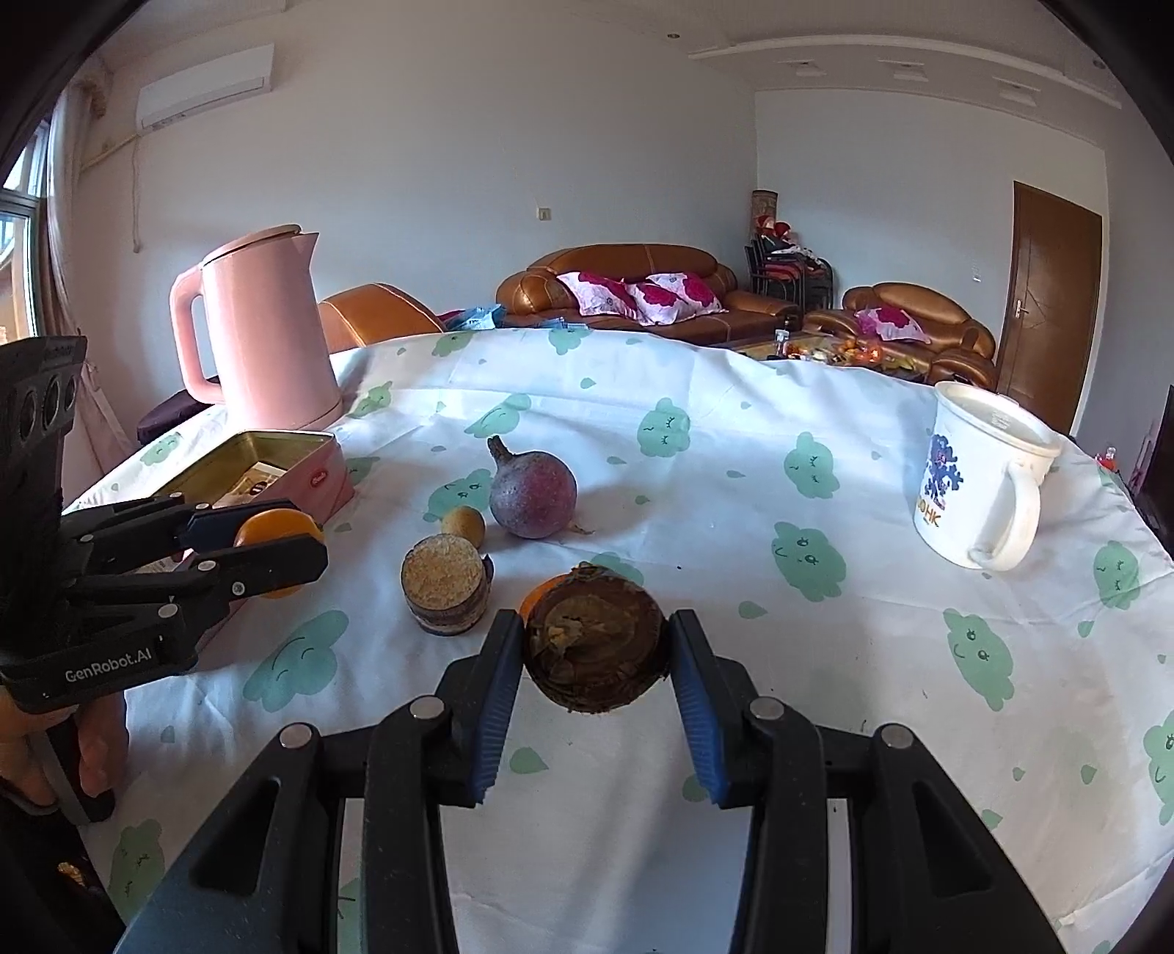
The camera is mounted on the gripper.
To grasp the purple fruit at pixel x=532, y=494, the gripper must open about 5 centimeters.
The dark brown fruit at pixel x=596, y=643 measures 4 centimeters across.
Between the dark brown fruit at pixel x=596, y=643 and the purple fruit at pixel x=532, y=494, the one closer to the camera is the dark brown fruit.
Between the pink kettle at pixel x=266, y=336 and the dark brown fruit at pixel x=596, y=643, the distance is 45 centimeters.
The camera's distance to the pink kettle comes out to 34 centimeters.
